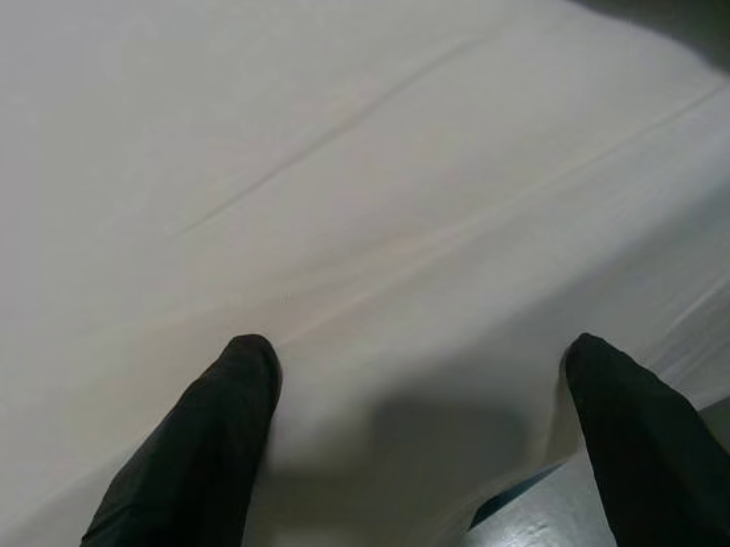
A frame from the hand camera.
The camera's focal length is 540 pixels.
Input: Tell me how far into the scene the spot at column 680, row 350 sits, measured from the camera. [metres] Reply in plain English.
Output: The z-distance from the camera to the spot at column 680, row 350 is 0.129 m.
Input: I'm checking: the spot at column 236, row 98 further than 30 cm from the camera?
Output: no
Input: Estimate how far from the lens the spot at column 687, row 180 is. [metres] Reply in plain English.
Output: The range from the camera to the spot at column 687, row 180 is 0.111 m.
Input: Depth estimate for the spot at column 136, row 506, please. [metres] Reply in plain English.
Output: The spot at column 136, row 506 appears at a camera distance of 0.065 m.
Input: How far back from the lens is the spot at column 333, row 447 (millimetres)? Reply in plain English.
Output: Measured from the camera, the spot at column 333, row 447 is 100 mm away.
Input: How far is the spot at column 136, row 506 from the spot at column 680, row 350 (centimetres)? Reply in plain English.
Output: The Euclidean distance from the spot at column 136, row 506 to the spot at column 680, row 350 measures 12.4 cm.
